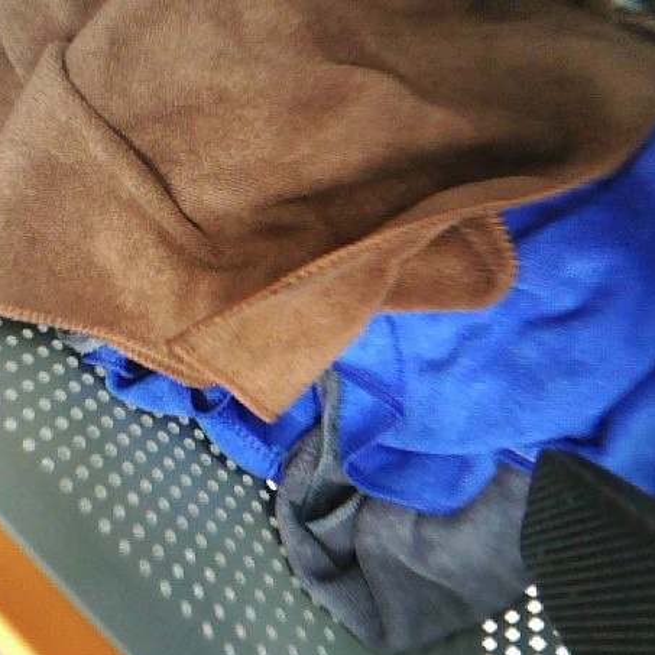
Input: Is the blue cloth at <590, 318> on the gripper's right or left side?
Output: right
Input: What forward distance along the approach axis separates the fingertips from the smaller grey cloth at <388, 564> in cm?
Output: 13.3 cm
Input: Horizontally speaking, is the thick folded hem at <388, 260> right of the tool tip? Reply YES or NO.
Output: YES
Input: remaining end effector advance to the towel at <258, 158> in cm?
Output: 14.6 cm
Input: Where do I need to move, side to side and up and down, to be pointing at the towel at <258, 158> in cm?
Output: right 0.8 cm, up 3.6 cm
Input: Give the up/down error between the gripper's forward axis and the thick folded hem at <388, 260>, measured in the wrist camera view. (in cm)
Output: up 0.6 cm
